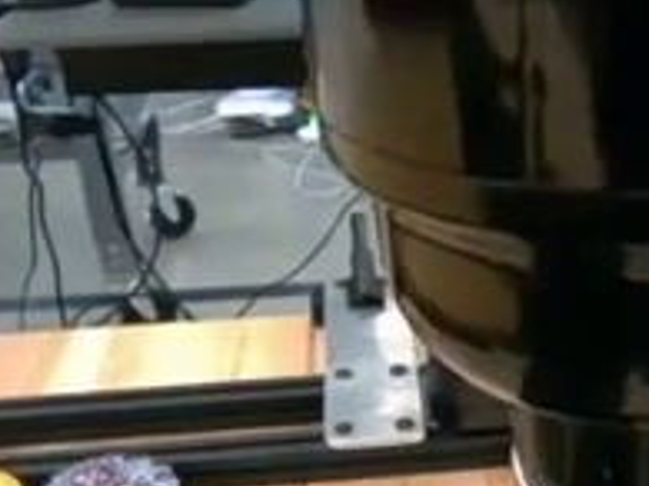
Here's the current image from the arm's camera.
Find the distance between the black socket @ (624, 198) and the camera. 6 centimeters
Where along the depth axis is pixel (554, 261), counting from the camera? 6 centimeters
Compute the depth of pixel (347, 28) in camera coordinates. 6 centimeters
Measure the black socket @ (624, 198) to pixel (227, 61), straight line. 53 centimeters
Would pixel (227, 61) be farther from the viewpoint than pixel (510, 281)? yes
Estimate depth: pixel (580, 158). 6 centimeters
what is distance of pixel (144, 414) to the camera 45 centimeters
